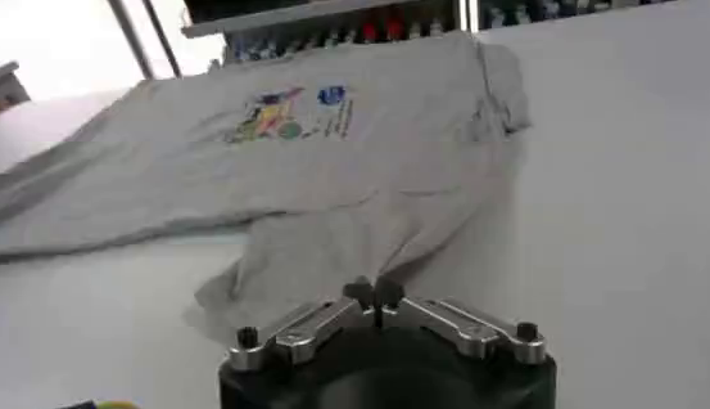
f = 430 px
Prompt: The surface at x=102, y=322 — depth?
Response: 11.6 in

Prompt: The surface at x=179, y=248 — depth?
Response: 13.6 in

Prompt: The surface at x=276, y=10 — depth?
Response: 52.3 in

